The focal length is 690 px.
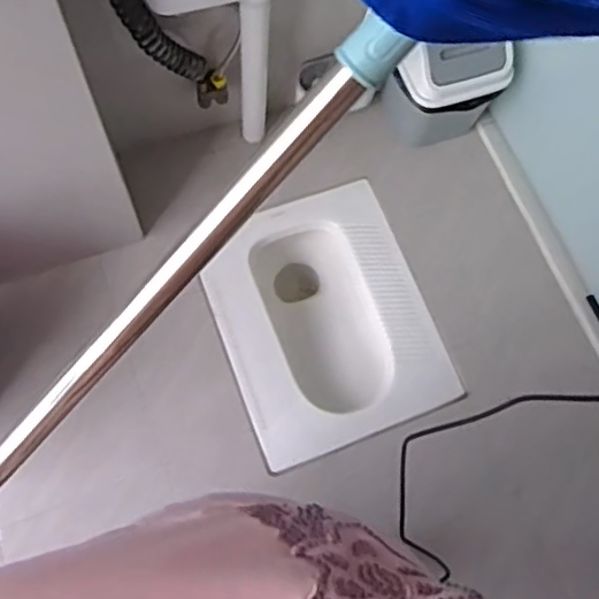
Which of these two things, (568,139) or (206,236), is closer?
(206,236)

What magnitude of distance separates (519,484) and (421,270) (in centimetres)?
47.6

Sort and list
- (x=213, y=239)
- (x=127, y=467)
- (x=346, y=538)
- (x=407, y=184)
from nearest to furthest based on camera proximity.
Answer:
(x=346, y=538) < (x=213, y=239) < (x=127, y=467) < (x=407, y=184)

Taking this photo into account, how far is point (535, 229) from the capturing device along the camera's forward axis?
1.49 metres

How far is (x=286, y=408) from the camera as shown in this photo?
137.6 centimetres

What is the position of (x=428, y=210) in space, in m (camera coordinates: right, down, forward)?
(0.283, -0.195, 1.489)

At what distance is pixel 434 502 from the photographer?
1484 mm

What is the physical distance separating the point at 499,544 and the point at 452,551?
10.4cm

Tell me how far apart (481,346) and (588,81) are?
587mm

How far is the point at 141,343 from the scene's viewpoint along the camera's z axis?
1.38 m

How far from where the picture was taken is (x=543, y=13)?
30.5 cm

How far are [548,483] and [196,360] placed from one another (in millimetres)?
737

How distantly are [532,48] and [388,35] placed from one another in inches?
48.62

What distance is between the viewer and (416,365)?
4.619 feet

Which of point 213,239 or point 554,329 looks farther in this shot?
point 554,329

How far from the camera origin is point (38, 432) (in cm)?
46.8

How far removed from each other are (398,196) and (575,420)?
1.920 feet

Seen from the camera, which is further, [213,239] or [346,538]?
[213,239]

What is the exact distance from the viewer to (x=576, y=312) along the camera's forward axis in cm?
139.1

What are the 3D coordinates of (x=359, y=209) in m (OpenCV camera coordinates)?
(0.131, -0.196, 1.486)

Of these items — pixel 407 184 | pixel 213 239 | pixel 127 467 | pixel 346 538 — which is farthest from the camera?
pixel 407 184

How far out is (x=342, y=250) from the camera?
1.51m

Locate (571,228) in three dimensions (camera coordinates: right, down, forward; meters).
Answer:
(0.585, -0.153, 1.444)
